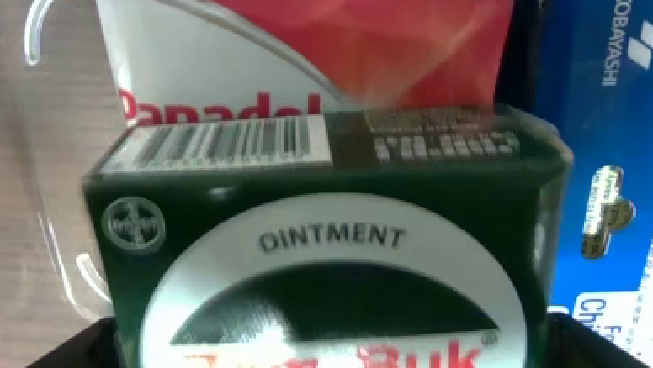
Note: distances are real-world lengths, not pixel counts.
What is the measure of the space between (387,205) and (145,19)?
48 millimetres

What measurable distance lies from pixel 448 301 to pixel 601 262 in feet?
0.17

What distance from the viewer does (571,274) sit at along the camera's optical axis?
11.3 centimetres

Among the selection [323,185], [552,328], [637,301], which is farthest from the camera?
[637,301]

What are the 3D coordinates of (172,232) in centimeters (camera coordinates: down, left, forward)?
(0.6, 2.1, 7.3)

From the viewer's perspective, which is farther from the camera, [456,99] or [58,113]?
[58,113]

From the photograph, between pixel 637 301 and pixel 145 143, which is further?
pixel 637 301

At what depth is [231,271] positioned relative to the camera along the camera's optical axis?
75 mm

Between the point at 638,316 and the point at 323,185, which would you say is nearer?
the point at 323,185

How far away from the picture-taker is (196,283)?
0.08 metres

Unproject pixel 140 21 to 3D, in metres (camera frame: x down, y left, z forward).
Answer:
(-0.026, 0.029, 0.085)

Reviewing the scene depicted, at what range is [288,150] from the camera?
0.08m

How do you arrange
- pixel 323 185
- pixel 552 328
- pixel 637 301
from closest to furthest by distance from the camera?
pixel 323 185, pixel 552 328, pixel 637 301

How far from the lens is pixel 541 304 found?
80 millimetres

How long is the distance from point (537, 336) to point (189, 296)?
51 millimetres

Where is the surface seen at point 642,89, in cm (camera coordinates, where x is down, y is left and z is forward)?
(-1.7, -5.6, 9.5)

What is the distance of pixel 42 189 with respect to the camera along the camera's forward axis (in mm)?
145

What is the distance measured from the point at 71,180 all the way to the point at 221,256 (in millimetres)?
88

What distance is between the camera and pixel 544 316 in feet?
0.27

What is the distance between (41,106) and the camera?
5.33 inches

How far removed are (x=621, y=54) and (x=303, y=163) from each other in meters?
0.06

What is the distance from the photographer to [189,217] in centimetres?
7.3
